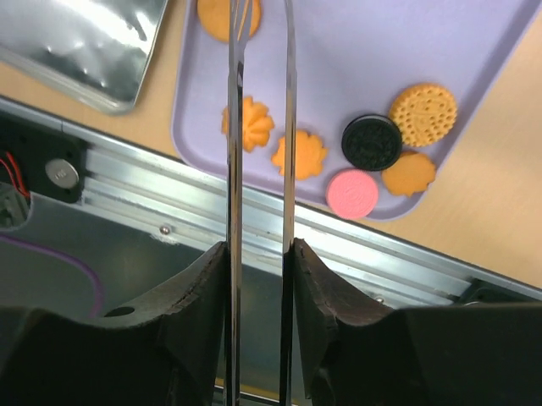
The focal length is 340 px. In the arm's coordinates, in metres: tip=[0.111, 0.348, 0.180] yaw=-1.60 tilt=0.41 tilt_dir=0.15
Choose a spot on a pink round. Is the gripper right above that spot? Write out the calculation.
Pink round: at (352, 190)
Going straight down, the gripper lands at: (278, 150)
Gap right in the image ≈ 0.063 m
Gap up in the image ≈ -0.035 m
Image right, in the arm's axes = (cos(yaw), sin(yaw)) = (cos(-1.60), sin(-1.60)) = (-0.029, -1.000)
Image up, in the arm's axes = (-sin(yaw), cos(yaw)) = (1.000, -0.029)
Move = gap right × image right + gap up × image up = 0.063 × (-0.029, -1.000) + (-0.035) × (1.000, -0.029) = (-0.037, -0.062) m
New position = tip + move = (0.111, 0.348) + (-0.037, -0.062) = (0.074, 0.286) m
Distance to move = √((-0.037)² + (-0.062)²) = 0.072 m
Lined up (within 0.02 m)? 0.072 ≥ 0.02, so no
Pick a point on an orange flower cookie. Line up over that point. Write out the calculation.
Orange flower cookie: at (311, 152)
Going straight down, the gripper lands at: (278, 150)
Gap right in the image ≈ 0.026 m
Gap up in the image ≈ 0.000 m
Image right, in the arm's axes = (cos(yaw), sin(yaw)) = (cos(-1.60), sin(-1.60)) = (-0.029, -1.000)
Image up, in the arm's axes = (-sin(yaw), cos(yaw)) = (1.000, -0.029)
Move = gap right × image right + gap up × image up = 0.026 × (-0.029, -1.000) + 0.000 × (1.000, -0.029) = (-0.001, -0.026) m
New position = tip + move = (0.111, 0.348) + (-0.001, -0.026) = (0.110, 0.322) m
Distance to move = √((-0.001)² + (-0.026)²) = 0.026 m
Already lined up (within 0.02 m)? 0.026 ≥ 0.02, so no
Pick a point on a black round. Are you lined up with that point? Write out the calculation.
Black round: at (371, 144)
Going straight down, the gripper lands at: (278, 150)
Gap right in the image ≈ 0.072 m
Gap up in the image ≈ 0.008 m
Image right, in the arm's axes = (cos(yaw), sin(yaw)) = (cos(-1.60), sin(-1.60)) = (-0.029, -1.000)
Image up, in the arm's axes = (-sin(yaw), cos(yaw)) = (1.000, -0.029)
Move = gap right × image right + gap up × image up = 0.072 × (-0.029, -1.000) + 0.008 × (1.000, -0.029) = (0.006, -0.072) m
New position = tip + move = (0.111, 0.348) + (0.006, -0.072) = (0.117, 0.276) m
Distance to move = √(0.006² + (-0.072)²) = 0.072 m
Lined up (within 0.02 m)? 0.072 ≥ 0.02, so no
